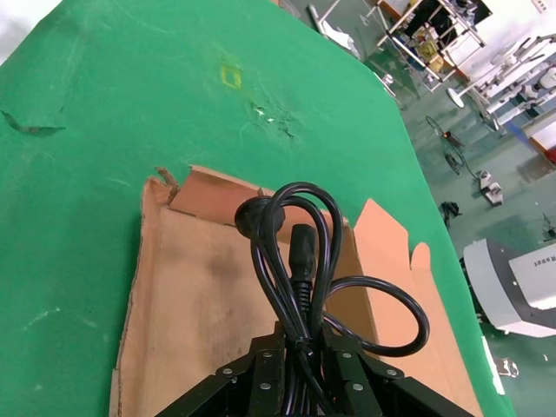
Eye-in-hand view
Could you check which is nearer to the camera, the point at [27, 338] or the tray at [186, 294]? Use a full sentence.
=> Between the point at [27, 338] and the tray at [186, 294], the one closer to the camera is the point at [27, 338].
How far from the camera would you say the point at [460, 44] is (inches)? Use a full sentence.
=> Looking through the camera, the point at [460, 44] is about 167in away.
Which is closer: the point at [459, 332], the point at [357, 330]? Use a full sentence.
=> Comparing how far the point at [459, 332] and the point at [357, 330] are from the camera, the nearer is the point at [357, 330].
